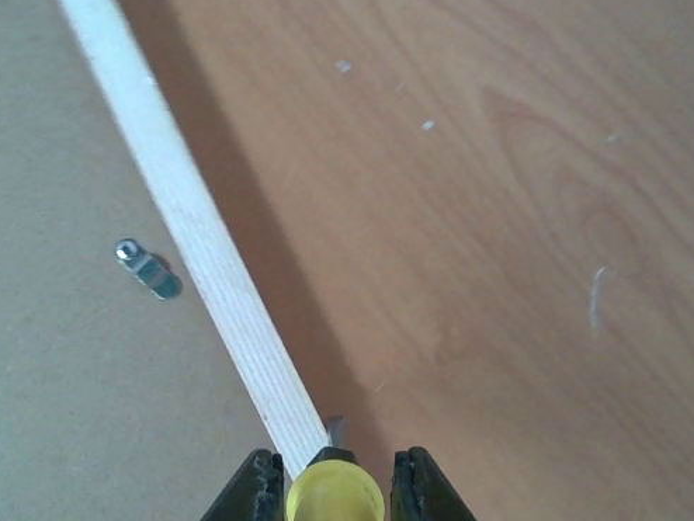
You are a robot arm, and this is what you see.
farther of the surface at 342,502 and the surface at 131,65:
surface at 131,65
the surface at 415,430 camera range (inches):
7.2
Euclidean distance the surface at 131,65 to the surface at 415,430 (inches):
5.8
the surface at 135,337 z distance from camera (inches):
6.7
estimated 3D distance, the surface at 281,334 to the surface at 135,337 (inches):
1.8
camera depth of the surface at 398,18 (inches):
7.7
